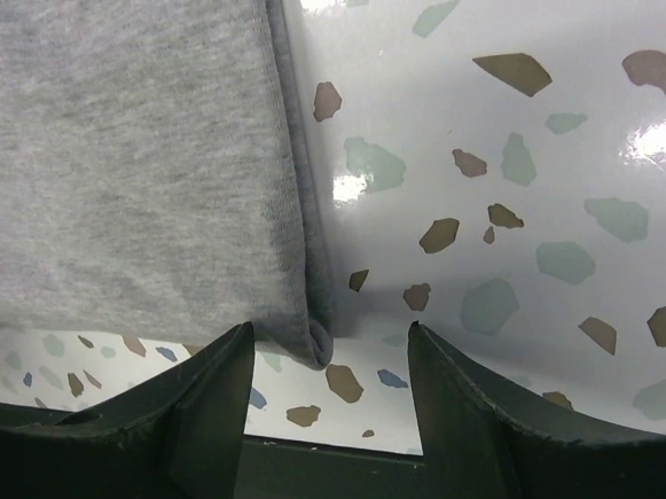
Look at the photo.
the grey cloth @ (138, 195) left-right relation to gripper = Left
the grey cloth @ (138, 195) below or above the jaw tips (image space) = Above
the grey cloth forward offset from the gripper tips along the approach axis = 4 centimetres
